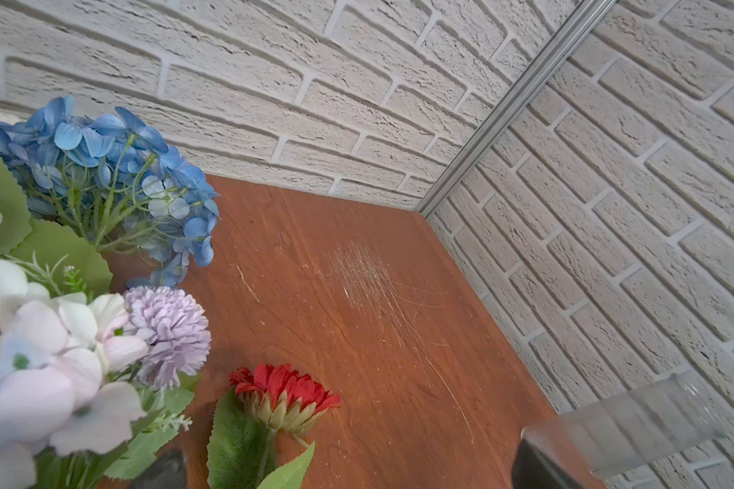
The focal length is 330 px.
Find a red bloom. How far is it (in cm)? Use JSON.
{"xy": [282, 398], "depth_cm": 26.1}
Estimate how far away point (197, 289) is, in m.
0.351
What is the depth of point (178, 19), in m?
0.355
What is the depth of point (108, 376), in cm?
13.3
